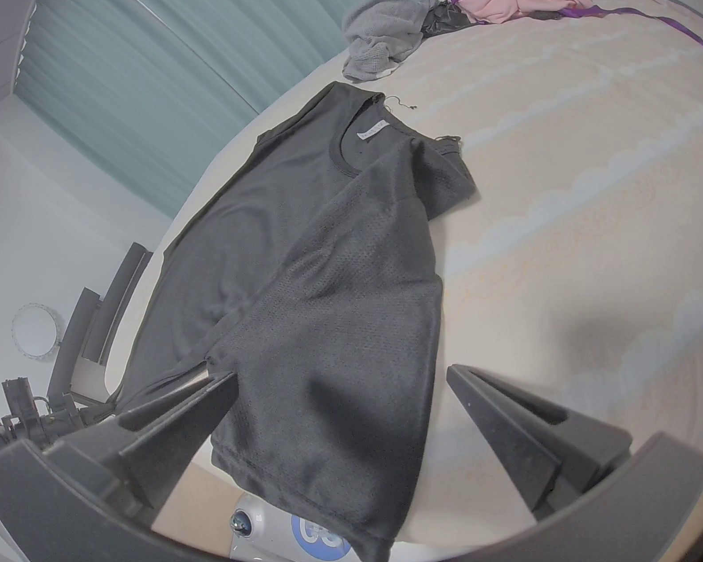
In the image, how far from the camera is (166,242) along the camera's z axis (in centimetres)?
68.8

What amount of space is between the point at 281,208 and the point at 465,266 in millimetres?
190

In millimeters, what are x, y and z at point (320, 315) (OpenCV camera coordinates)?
(-17, 19, 123)

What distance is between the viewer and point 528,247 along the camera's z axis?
0.292 ft

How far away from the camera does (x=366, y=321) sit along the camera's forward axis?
0.11 meters

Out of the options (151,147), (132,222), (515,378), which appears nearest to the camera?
(515,378)

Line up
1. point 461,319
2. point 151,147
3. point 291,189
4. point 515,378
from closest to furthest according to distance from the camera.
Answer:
point 515,378 → point 461,319 → point 291,189 → point 151,147

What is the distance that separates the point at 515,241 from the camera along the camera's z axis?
94 mm

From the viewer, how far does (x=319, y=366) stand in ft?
0.37

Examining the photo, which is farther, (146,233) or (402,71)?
(146,233)

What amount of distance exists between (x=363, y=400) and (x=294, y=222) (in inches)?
6.15

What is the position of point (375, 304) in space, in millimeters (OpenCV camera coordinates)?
(12, 12, 112)

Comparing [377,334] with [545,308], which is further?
[377,334]

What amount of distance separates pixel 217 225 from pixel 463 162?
1.169 ft

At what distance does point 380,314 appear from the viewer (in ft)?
0.36

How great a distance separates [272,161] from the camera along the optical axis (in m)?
0.32

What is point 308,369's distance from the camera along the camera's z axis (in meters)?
0.12

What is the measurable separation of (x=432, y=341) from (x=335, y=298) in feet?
0.17

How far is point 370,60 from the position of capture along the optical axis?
258 millimetres

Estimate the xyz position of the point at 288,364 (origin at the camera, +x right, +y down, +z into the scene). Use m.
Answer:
(-0.035, 0.047, 0.123)

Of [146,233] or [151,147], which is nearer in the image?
[151,147]

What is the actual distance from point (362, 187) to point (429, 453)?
4.78 inches

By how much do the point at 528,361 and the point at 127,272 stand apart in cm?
261.6
